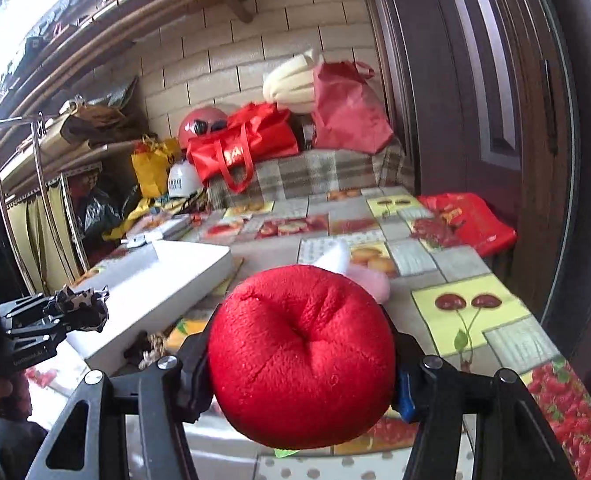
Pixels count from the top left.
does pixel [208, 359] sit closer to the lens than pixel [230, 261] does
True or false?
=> True.
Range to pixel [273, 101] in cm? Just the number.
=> 92.3
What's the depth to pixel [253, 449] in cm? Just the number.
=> 16.5
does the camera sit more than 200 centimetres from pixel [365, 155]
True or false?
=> False.
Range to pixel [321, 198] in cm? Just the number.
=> 77.7
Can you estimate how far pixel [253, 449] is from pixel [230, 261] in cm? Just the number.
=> 31.8
